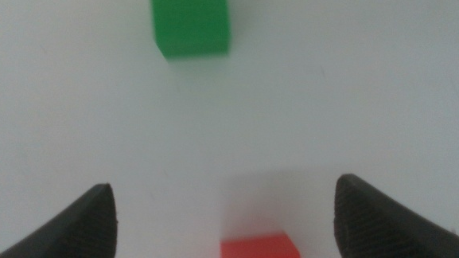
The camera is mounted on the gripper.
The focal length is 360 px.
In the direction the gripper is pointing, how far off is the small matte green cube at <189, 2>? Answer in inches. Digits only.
5.4
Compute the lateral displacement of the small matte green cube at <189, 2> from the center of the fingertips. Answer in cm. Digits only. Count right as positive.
-2.2
